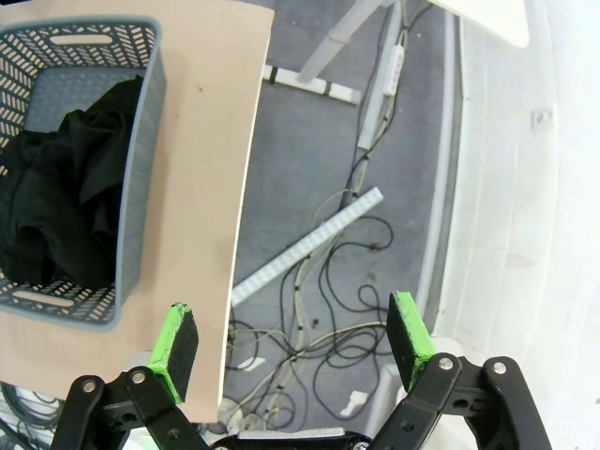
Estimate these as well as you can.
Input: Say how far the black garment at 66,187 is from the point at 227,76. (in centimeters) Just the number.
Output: 23.8
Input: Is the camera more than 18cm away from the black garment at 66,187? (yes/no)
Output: yes
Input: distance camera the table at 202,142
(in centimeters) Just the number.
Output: 40.1
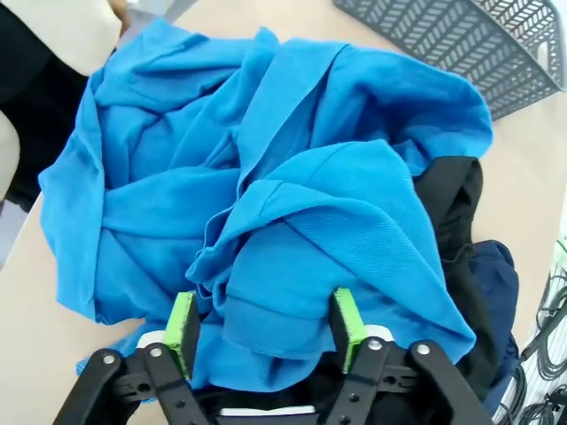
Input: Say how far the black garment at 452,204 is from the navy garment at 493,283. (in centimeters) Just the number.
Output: 10.7
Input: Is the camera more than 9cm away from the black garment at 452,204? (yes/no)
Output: yes
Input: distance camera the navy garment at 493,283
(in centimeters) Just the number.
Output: 24.0
